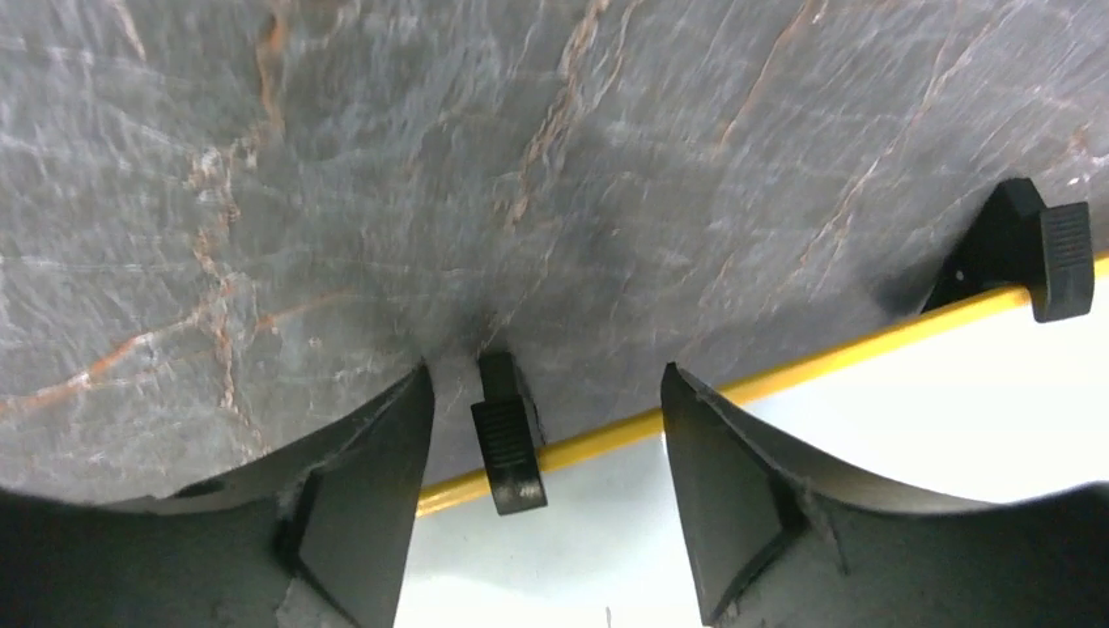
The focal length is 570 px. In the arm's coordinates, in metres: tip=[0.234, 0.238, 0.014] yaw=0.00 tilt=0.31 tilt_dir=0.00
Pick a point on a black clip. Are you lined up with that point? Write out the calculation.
Black clip: pixel (1025, 245)
Going straight down, the gripper lands at: (535, 351)
Gap right in the picture ≈ 0.135 m
Gap up in the picture ≈ 0.018 m
Picture right, in the arm's axes = (cos(yaw), sin(yaw)) = (cos(0.00), sin(0.00)) = (1.000, 0.000)
Picture up, in the arm's axes = (-sin(yaw), cos(yaw)) = (0.000, 1.000)
Move = gap right · picture right + gap up · picture up = 0.135 · (1.000, 0.000) + 0.018 · (0.000, 1.000) = (0.135, 0.018) m
Goal = tip + move = (0.234, 0.238) + (0.135, 0.018) = (0.369, 0.256) m
Length of the move = √(0.135² + 0.018²) = 0.136 m
Lined up (within 0.02 m)? 0.136 ≥ 0.02, so no
